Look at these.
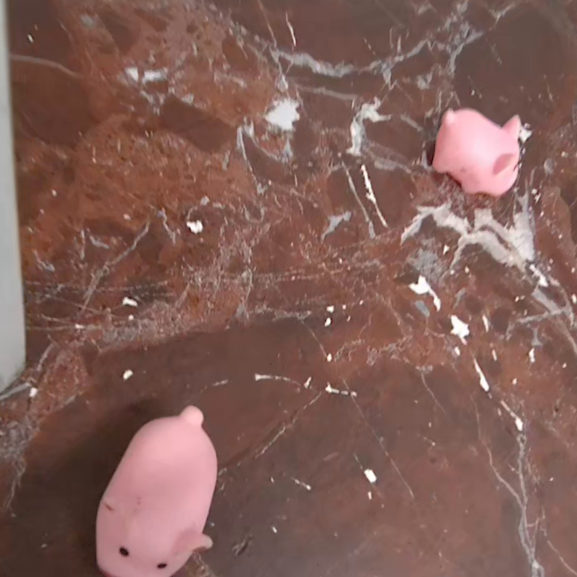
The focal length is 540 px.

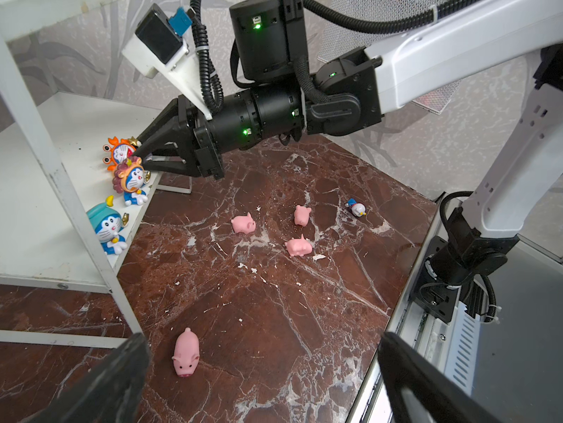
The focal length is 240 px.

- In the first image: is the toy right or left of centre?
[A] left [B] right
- [B]
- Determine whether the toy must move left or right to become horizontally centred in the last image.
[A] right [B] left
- [A]
